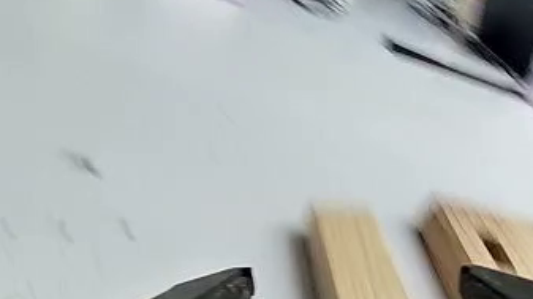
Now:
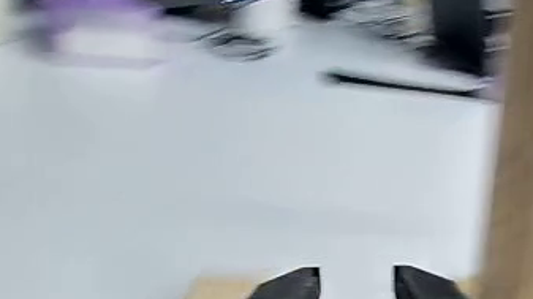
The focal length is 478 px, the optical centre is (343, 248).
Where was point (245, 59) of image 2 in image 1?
[311, 11]
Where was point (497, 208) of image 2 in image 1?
moved
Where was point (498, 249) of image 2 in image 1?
moved
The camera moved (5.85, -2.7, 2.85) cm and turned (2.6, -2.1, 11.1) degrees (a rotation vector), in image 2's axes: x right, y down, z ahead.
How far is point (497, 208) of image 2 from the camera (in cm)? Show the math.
In image 1: it moved, so can't triangulate
Depth ≈ 19.0 cm
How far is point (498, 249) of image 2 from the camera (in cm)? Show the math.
In image 1: it moved, so can't triangulate
Depth ≈ 19.5 cm
